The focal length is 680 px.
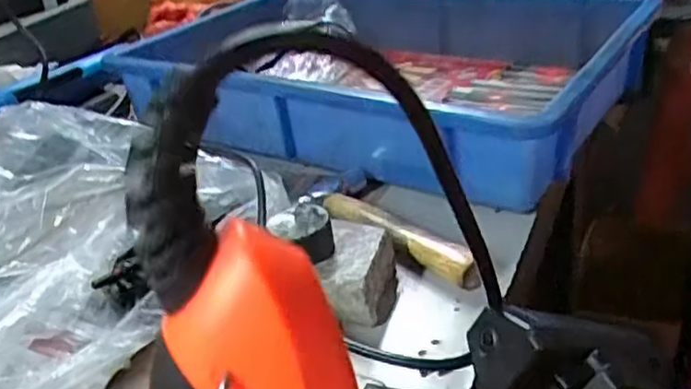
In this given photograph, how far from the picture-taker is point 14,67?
0.65 meters

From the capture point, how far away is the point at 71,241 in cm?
50.3

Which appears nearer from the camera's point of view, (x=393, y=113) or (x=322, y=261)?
(x=322, y=261)

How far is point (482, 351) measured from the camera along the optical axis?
240 millimetres

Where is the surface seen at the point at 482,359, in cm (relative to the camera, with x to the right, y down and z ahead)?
(4.8, 5.7, 23.8)

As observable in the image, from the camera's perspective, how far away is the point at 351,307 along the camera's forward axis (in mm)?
382

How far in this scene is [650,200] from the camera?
1.26 metres

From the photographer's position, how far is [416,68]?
0.74 metres

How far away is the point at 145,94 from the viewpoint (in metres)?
0.62

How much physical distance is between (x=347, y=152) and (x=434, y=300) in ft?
0.56

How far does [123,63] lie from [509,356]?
0.50 meters

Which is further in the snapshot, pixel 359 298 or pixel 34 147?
pixel 34 147

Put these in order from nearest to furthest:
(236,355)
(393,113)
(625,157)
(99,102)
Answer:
(236,355) < (393,113) < (99,102) < (625,157)

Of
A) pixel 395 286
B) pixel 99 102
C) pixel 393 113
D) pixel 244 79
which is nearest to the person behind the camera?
pixel 395 286

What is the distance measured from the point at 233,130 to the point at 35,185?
0.18 metres

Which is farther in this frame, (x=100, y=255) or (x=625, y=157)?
(x=625, y=157)

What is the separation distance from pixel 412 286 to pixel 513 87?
309 millimetres

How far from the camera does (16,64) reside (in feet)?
2.14

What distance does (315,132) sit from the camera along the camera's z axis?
0.54 metres

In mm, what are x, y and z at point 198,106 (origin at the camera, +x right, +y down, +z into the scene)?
(-130, -78, 603)

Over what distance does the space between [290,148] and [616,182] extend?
898mm

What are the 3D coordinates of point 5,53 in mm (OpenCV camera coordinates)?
(-324, -135, 653)

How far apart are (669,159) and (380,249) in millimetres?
1021
